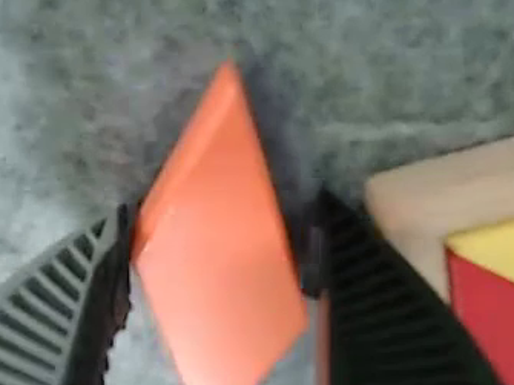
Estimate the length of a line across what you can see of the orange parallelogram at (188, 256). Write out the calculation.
Physical size ~ 2.4 cm
Edges: (136, 272), (285, 228)
Size in the image = sqrt((285 - 136)**2 + (272 - 228)**2) = 155 px
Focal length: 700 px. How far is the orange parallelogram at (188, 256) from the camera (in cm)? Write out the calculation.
Depth = focal length * physical size / size in the image = 700 * 2.4 / 155 = 10.8 cm
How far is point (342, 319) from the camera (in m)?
0.092
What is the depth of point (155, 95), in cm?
10.4
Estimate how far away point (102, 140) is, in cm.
10.7
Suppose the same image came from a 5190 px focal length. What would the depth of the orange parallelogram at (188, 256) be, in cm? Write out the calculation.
Depth = focal length * physical size / size in the image = 5190 * 2.4 / 155 = 80.4 cm
